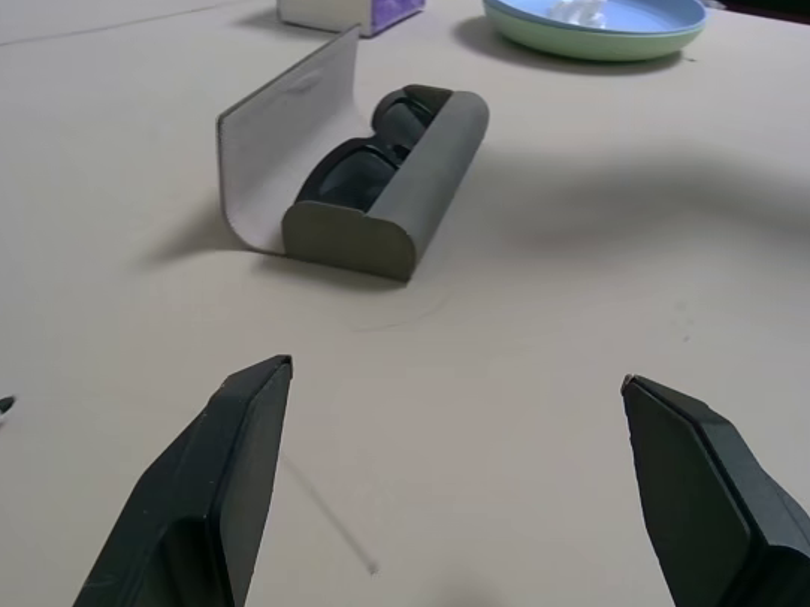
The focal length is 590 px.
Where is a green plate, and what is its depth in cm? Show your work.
Position in the image: (561, 41)
Opposite edges: (496, 27), (685, 46)
Span in the image = √((685 − 496)² + (46 − 27)²) = 190 px
Actual span ≈ 15.4 cm
Distance = focal length × actual span / span in the image = 590 × 15.4 / 190 = 47.8 cm
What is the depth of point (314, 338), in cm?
22.6
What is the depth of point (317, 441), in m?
0.19
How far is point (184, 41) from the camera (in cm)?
46.7
